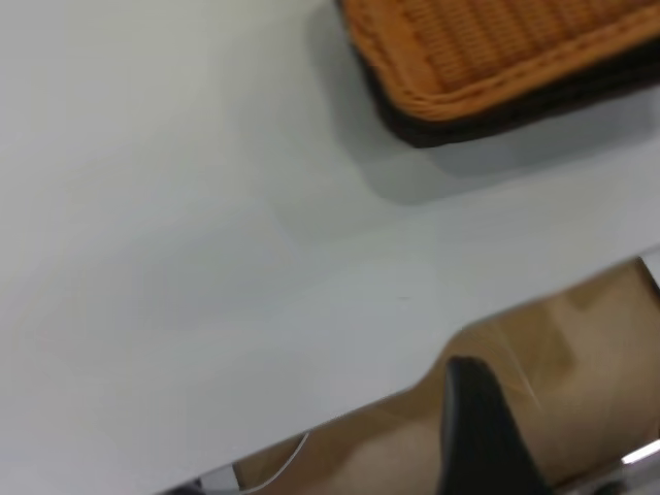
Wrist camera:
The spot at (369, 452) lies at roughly 1.156 m from the camera.
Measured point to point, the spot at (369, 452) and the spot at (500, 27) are 0.847 m apart.
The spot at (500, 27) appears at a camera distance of 0.509 m.
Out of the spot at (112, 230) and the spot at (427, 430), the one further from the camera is the spot at (427, 430).
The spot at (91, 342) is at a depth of 0.461 m.
